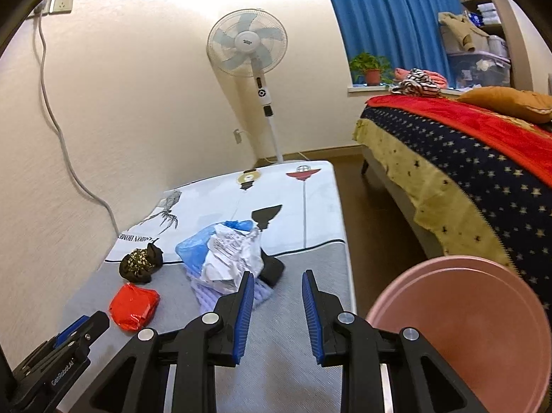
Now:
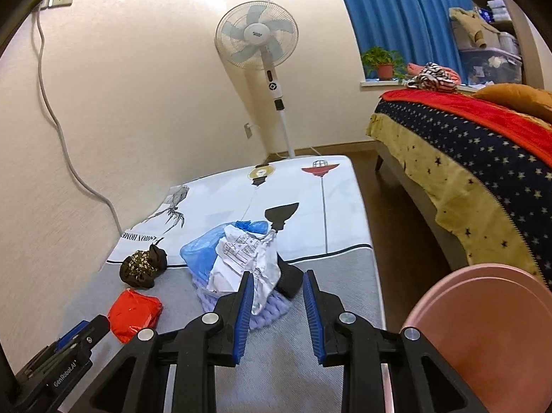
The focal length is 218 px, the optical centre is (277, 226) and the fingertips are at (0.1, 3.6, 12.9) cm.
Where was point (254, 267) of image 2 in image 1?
[240, 258]
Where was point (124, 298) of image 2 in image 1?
[124, 291]
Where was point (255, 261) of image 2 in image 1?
[241, 253]
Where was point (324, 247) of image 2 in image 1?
[303, 243]
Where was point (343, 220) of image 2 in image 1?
[321, 219]
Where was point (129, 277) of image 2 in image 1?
[128, 273]
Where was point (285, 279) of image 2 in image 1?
[268, 269]
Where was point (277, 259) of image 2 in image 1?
[260, 252]
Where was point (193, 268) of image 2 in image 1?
[188, 263]
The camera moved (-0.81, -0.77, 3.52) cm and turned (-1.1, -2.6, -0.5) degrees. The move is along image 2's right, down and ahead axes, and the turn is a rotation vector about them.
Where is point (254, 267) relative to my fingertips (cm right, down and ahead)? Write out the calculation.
Same point in image 1: (240, 258)
Lens distortion: small
Corrected for the turn = (240, 258) rotated by (1.1, 2.6, 0.5) degrees = (250, 253)
Parallax in y = 253 - 267 = -14 px
Pixels from centre = 253 - 226 = 27 px
Depth = (focal length * move down - pixels from centre * move ahead) / parallax = (218 * (-0.77) - 27 * 3.52) / (-14) = (-167.86 - 95.04) / (-14) = -262.9 / (-14) = 18.8 cm
Right of the camera = (x - centre x) * depth / focal length = (254 - 277) * 18.8 / 218 = -2.0 cm
Down from the camera = (y - centre y) * depth / focal length = (267 - 226) * 18.8 / 218 = 3.5 cm
Offset = (right, down, depth) - fingertips = (-2.0, 3.5, 18.8) - (0.1, 3.6, 12.9) = (-2.1, -0.1, 5.9) cm
Would closing now pinch that exact spot? no
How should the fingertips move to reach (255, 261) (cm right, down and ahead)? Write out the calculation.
Same point in image 1: (241, 253)
Lens distortion: small
Corrected for the turn = (241, 253) rotated by (1.1, 2.6, 0.5) degrees = (251, 248)
Parallax in y = 248 - 261 = -13 px
Pixels from centre = 248 - 226 = 22 px
Depth = (focal length * move down - pixels from centre * move ahead) / parallax = (218 * (-0.77) - 22 * 3.52) / (-13) = (-167.86 - 77.44) / (-13) = -245.3 / (-13) = 18.9 cm
Right of the camera = (x - centre x) * depth / focal length = (255 - 277) * 18.9 / 218 = -1.9 cm
Down from the camera = (y - centre y) * depth / focal length = (261 - 226) * 18.9 / 218 = 3.0 cm
Offset = (right, down, depth) - fingertips = (-1.9, 3.0, 18.9) - (0.1, 3.6, 12.9) = (-2.0, -0.6, 6.0) cm
Would closing now pinch that exact spot? no
